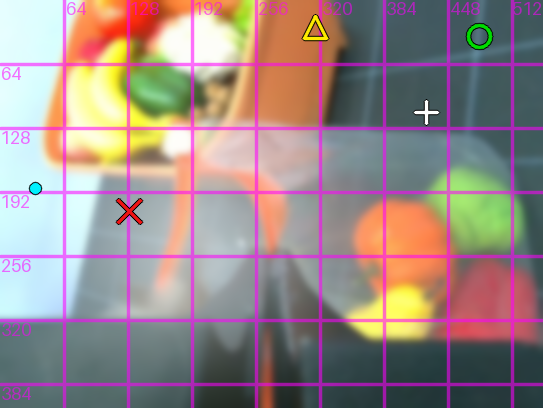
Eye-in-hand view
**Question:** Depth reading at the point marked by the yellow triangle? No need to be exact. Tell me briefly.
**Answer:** Around 43 centimetres.

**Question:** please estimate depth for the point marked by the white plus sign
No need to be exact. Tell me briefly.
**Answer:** 42 centimetres, roughly.

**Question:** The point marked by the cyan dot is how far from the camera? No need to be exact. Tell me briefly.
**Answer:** 76 centimetres from the camera.

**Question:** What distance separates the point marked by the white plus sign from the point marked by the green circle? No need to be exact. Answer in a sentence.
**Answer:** They're about 8 centimetres apart.

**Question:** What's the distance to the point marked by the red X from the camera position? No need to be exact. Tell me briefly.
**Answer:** Roughly 72 centimetres.

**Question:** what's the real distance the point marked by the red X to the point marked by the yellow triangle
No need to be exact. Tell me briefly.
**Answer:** 44 centimetres or so.

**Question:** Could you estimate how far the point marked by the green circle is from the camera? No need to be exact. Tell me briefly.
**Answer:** Roughly 41 centimetres.

